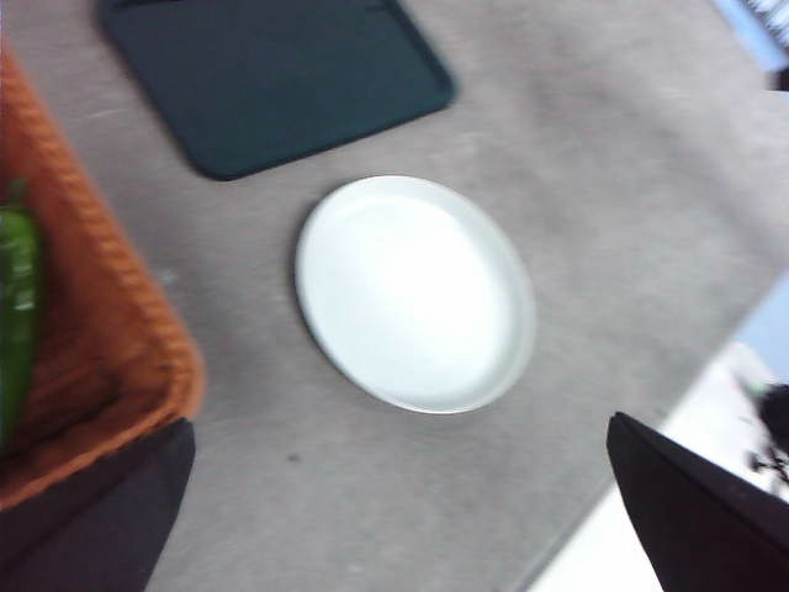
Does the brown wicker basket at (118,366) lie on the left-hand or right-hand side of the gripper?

The brown wicker basket? left.

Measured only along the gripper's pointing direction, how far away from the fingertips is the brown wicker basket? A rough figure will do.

167 millimetres along the approach axis.

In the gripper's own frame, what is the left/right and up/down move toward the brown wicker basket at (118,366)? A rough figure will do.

It's 155 millimetres left and 71 millimetres down in the gripper's frame.

